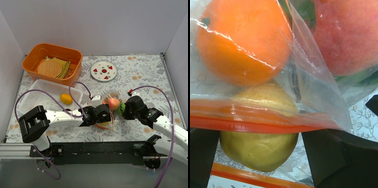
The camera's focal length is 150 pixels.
Do you know how far the fingertips are from the yellow lemon at (259, 150)? Round it. Reply in plain English.
=> My estimate: 0.05 m.
